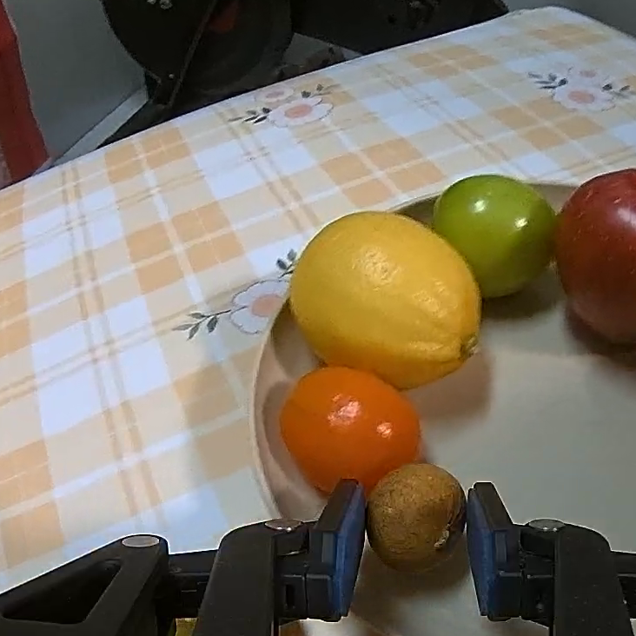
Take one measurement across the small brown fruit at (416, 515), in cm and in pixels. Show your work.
Physical size: about 2.7 cm
Edges: (416, 462), (416, 571)
Size in the image = 571 - 462 = 109 px
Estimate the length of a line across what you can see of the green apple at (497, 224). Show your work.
Physical size: about 4.4 cm
Edges: (464, 178), (536, 278)
Size in the image = sqrt((536 - 464)^2 + (278 - 178)^2) = 123 px
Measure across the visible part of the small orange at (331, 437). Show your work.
Physical size: about 3.7 cm
Edges: (293, 463), (400, 392)
Size in the image = sqrt((400 - 293)^2 + (463 - 392)^2) = 128 px
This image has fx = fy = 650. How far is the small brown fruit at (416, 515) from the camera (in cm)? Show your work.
Distance from the camera = focal length * physical size / size in the image = 650 * 2.7 / 109 = 16.1 cm
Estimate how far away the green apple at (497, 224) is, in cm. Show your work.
Distance from the camera = focal length * physical size / size in the image = 650 * 4.4 / 123 = 23.3 cm
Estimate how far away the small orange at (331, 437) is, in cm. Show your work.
Distance from the camera = focal length * physical size / size in the image = 650 * 3.7 / 128 = 18.8 cm
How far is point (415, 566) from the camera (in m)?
0.15
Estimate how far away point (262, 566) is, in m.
0.09
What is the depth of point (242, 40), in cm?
117.0
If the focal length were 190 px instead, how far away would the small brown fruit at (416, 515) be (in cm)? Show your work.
Distance from the camera = focal length * physical size / size in the image = 190 * 2.7 / 109 = 4.7 cm
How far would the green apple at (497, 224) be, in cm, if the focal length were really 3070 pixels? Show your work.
Distance from the camera = focal length * physical size / size in the image = 3070 * 4.4 / 123 = 109.8 cm
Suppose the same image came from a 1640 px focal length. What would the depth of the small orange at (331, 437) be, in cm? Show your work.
Distance from the camera = focal length * physical size / size in the image = 1640 * 3.7 / 128 = 47.4 cm
